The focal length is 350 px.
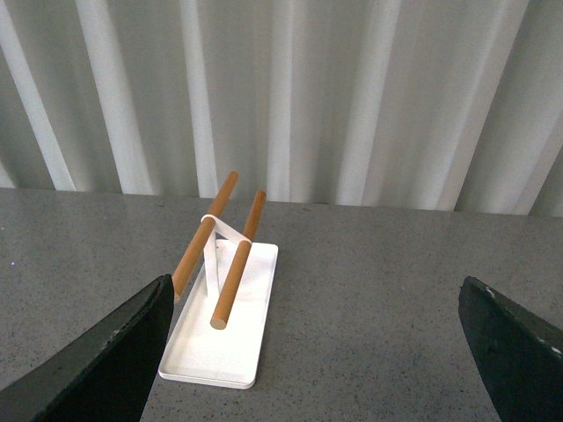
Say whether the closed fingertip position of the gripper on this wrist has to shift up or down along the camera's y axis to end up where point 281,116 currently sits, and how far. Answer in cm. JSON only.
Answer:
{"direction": "up", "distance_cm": 19.5}

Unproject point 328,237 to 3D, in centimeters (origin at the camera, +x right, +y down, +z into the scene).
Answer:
(8.3, 3.8, 61.6)

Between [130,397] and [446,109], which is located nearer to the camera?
[130,397]

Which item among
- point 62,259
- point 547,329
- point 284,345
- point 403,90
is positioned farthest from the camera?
point 403,90

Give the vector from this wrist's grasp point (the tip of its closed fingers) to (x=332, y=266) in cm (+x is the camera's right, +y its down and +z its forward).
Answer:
(7.2, 5.8, 44.7)

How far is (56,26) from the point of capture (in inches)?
22.72

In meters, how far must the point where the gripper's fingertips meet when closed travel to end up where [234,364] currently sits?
0.331

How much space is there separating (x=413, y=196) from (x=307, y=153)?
248mm

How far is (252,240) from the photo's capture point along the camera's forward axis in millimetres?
416

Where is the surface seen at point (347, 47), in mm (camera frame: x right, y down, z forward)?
(107, -275, 568)

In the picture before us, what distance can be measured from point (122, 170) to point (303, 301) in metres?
0.455

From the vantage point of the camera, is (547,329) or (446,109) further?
(446,109)

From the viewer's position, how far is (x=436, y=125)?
636 millimetres

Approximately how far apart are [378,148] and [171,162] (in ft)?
1.337

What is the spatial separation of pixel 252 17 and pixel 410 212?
46.0cm

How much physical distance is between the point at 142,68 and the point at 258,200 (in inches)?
12.96

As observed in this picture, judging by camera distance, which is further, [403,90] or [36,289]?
[403,90]

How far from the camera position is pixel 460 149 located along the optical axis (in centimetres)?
63.4

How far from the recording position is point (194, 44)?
0.546 meters

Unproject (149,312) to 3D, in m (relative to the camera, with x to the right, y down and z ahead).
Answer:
(-0.031, 0.023, 0.083)

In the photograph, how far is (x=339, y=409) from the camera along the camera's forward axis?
1.164 feet

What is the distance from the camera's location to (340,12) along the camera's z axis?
0.537 m

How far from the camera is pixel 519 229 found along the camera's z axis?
0.668 m

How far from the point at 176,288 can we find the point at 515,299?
0.479 meters

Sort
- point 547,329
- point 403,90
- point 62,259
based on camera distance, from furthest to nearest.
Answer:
1. point 403,90
2. point 62,259
3. point 547,329

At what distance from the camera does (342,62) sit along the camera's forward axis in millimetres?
584

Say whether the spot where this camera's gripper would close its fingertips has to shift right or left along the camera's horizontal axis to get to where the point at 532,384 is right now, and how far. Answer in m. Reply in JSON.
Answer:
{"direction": "right", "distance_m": 0.045}
